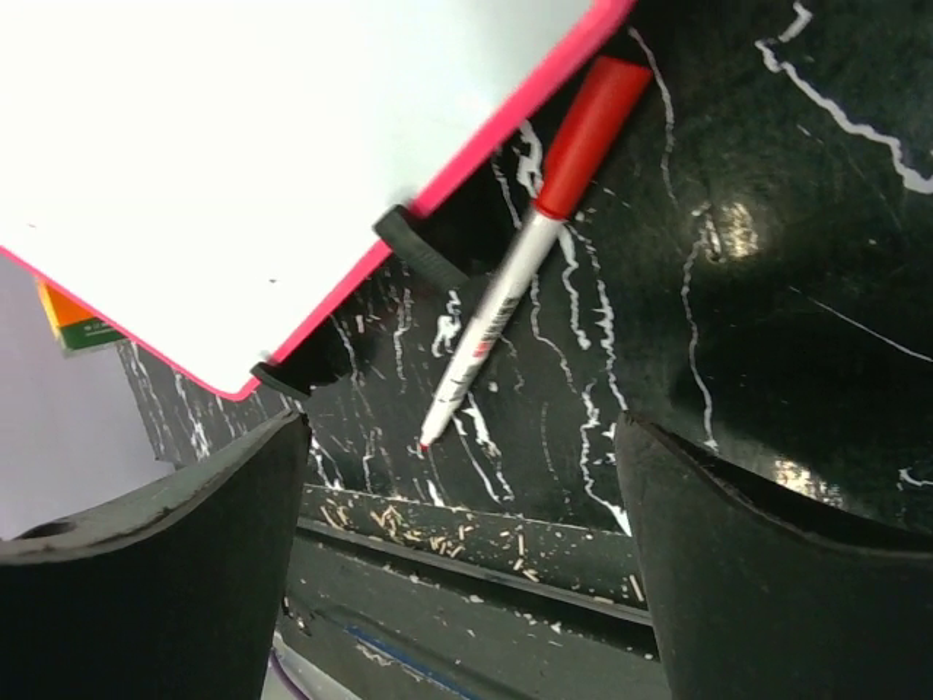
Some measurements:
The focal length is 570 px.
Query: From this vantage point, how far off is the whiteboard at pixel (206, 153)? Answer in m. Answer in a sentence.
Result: The whiteboard at pixel (206, 153) lies at roughly 0.185 metres from the camera.
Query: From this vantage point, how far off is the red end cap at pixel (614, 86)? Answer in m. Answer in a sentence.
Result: The red end cap at pixel (614, 86) lies at roughly 0.135 metres from the camera.
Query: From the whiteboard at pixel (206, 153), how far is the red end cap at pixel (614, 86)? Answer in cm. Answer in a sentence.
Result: The distance separating the whiteboard at pixel (206, 153) and the red end cap at pixel (614, 86) is roughly 13.1 centimetres.
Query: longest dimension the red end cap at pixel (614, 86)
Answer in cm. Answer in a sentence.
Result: End to end, the red end cap at pixel (614, 86) spans about 4.3 centimetres.
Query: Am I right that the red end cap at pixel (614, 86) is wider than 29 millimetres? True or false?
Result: False.
